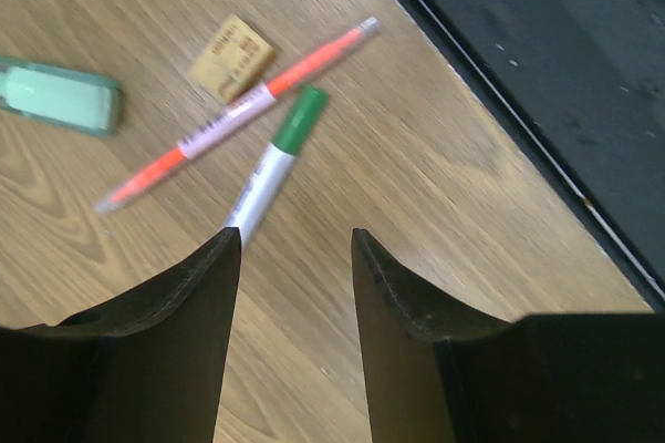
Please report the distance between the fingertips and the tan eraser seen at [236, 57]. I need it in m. roughly 0.084 metres
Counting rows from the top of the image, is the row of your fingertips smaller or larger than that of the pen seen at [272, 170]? larger
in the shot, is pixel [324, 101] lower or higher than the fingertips higher
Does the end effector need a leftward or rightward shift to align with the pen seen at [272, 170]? left
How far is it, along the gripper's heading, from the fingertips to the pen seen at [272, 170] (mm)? roughly 50 millimetres
